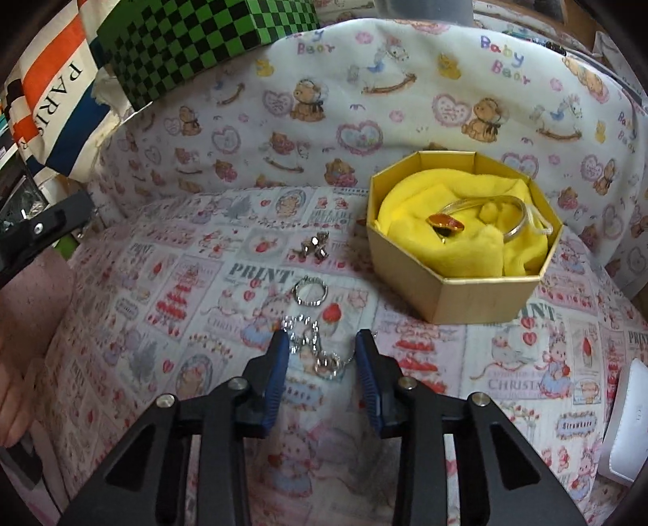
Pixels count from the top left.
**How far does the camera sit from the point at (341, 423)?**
10.1 centimetres

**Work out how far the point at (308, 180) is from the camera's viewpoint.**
22.2 centimetres

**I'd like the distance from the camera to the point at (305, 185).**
22.9 centimetres

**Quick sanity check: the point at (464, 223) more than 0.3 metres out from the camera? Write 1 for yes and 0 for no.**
0

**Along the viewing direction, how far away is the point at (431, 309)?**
11.2 centimetres

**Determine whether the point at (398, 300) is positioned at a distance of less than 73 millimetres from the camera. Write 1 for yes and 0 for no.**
0

